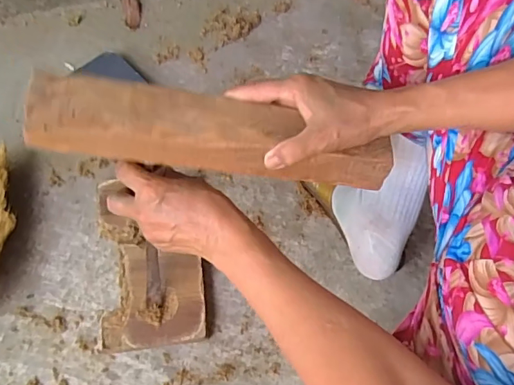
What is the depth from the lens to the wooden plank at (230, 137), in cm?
40.1
